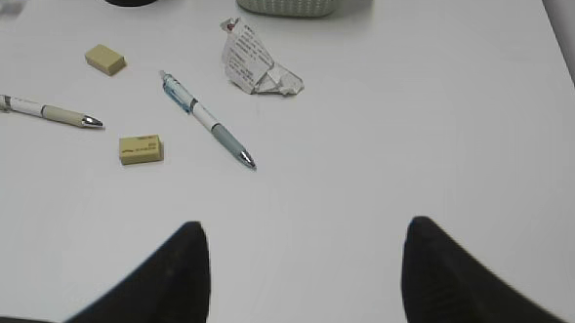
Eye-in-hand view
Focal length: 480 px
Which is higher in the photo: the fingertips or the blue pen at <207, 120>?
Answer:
the blue pen at <207, 120>
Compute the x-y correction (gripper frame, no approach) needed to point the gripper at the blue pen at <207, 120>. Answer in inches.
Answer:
left: 3.4 inches, then down: 3.0 inches
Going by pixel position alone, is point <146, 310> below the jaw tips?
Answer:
yes
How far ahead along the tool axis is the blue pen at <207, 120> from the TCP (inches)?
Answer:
12.2 inches
